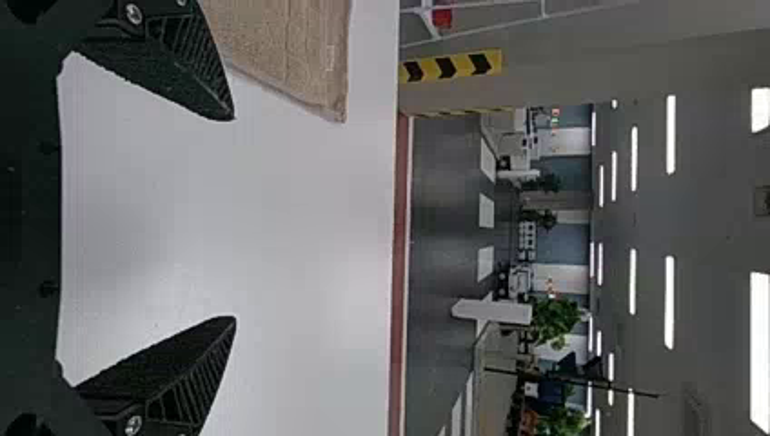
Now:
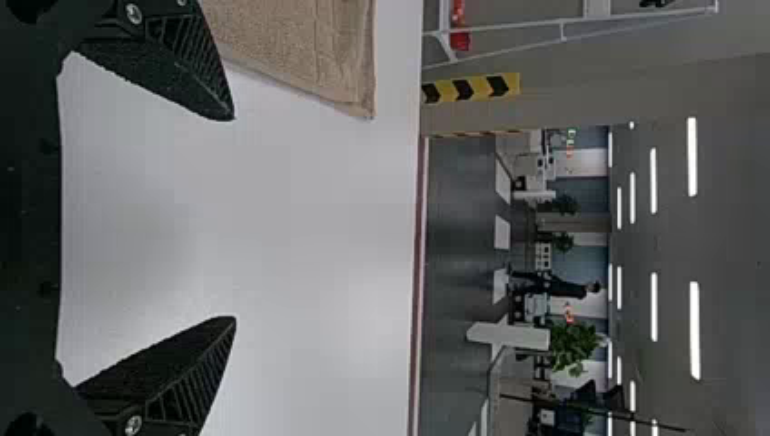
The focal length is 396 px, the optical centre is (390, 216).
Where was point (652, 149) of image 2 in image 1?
[634, 128]
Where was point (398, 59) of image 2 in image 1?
[375, 35]
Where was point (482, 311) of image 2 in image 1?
[467, 288]
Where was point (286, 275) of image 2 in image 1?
[270, 236]
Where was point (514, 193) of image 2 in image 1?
[499, 172]
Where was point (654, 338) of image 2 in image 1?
[632, 312]
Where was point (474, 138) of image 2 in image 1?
[459, 117]
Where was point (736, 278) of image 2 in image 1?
[708, 252]
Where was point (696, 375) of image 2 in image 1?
[669, 344]
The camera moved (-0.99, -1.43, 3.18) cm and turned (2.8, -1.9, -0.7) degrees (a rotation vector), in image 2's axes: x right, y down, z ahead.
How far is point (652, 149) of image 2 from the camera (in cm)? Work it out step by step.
In image 1: (634, 128)
Lens distortion: small
Without the rotation = (634, 128) rotated by (-2.8, 1.9, 0.7) degrees = (651, 150)
Shift in x = 651 - 652 = -1 px, too small to triangulate
Depth by eye: about 764.3 cm
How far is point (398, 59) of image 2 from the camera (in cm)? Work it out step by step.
In image 1: (375, 35)
Lens distortion: small
Without the rotation = (375, 35) rotated by (-2.8, 1.9, 0.7) degrees = (390, 58)
Shift in x = 390 - 398 = -8 px, too small to triangulate
Depth by eye: about 52.6 cm
